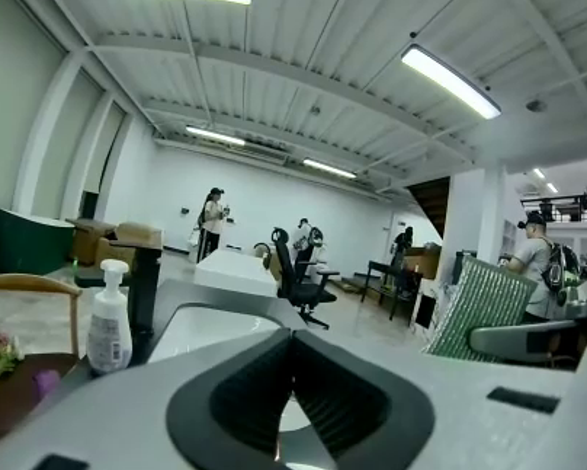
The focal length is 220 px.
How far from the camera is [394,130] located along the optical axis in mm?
3126

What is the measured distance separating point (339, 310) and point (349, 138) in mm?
3039

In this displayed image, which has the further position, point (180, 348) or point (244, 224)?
point (244, 224)

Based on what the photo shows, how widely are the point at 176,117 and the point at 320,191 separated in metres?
3.40

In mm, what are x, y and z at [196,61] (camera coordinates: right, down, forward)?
(-1130, -2024, 2007)

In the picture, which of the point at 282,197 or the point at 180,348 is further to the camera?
the point at 282,197

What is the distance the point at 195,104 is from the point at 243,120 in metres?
0.95

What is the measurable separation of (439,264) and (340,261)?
215.8 cm

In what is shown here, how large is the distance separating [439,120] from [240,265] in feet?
10.70

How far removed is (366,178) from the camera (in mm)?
4762

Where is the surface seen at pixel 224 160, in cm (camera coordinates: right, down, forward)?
(-154.3, -165.6, 459.6)

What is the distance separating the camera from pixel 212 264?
7.135ft

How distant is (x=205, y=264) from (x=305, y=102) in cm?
265.2

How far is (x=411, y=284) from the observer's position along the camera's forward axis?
12.582 feet

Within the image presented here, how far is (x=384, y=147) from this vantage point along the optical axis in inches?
148.78

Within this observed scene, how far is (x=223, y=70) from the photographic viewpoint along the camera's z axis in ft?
7.99

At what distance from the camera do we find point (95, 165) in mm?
2964

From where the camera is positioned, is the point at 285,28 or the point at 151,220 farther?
the point at 151,220

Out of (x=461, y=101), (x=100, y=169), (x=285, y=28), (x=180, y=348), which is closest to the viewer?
(x=180, y=348)

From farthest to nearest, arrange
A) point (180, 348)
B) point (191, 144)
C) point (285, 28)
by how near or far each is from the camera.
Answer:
1. point (191, 144)
2. point (285, 28)
3. point (180, 348)

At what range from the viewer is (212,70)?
2441 mm

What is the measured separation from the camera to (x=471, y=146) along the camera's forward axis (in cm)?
280.6

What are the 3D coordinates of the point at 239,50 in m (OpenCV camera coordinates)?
(-0.626, -2.139, 2.016)
